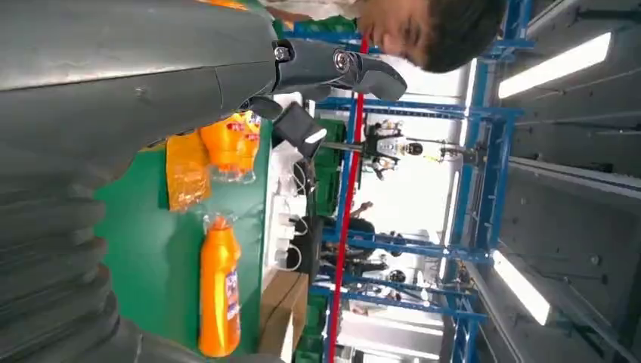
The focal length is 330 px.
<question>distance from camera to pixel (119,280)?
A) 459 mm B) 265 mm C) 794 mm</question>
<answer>A</answer>
